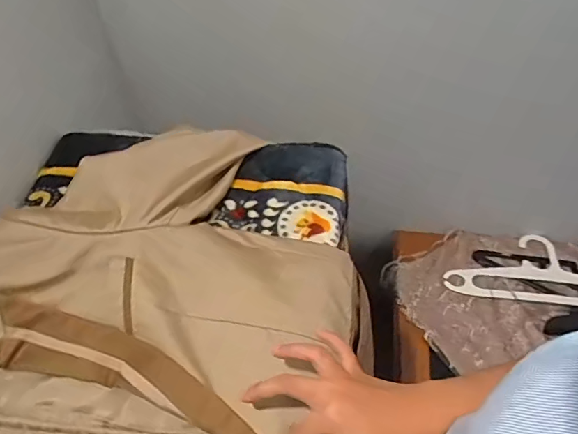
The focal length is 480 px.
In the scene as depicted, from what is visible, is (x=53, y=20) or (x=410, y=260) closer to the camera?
(x=53, y=20)

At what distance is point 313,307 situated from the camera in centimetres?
50.5

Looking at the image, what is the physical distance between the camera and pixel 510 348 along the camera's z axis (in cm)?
94.0

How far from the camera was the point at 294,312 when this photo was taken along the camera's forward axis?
49.5 centimetres

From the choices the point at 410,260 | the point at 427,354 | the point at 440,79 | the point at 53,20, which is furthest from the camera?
the point at 410,260

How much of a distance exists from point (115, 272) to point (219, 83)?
0.351 m

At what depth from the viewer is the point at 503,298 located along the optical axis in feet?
3.277

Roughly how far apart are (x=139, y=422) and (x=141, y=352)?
6.3cm

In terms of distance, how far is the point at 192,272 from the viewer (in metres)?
0.513

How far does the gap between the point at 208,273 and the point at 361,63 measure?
0.315 m

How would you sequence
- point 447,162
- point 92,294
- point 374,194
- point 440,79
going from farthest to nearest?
point 374,194, point 447,162, point 440,79, point 92,294

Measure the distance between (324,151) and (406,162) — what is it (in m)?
0.157

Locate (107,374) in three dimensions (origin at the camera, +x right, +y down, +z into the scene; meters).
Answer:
(-0.176, 0.152, 0.474)

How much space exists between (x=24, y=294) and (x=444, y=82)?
1.723 feet

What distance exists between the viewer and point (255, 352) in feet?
1.538

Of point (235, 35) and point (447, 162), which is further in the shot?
point (447, 162)

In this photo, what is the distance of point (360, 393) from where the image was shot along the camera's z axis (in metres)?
0.387

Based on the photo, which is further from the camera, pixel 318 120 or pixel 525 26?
pixel 318 120

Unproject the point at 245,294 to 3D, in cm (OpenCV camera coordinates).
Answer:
(-4.5, 8.0, 50.3)

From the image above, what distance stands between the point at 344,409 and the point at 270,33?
442 mm

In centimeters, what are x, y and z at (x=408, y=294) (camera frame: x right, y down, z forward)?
(25.1, 16.2, 101.4)

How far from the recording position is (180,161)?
1.988 ft

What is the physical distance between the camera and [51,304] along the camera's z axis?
1.678ft
